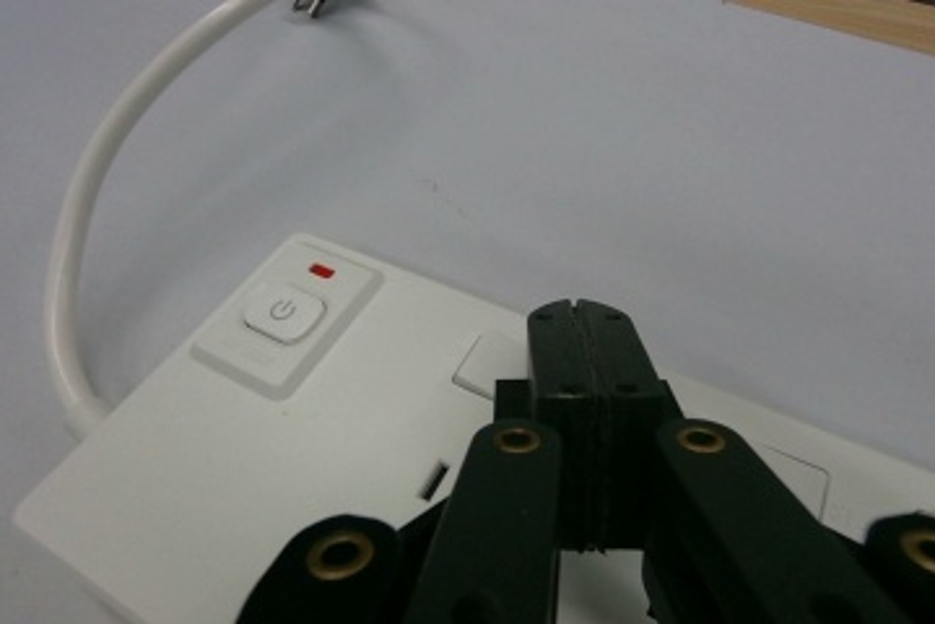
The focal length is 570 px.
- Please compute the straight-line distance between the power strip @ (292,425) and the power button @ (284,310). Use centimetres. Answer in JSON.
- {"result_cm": 3}
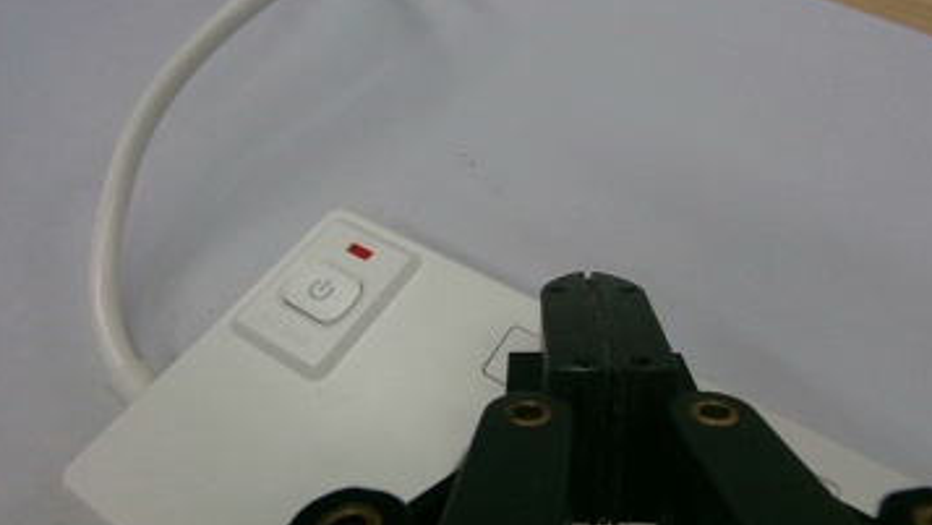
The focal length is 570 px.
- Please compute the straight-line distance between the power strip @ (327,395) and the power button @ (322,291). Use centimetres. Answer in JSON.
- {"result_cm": 3}
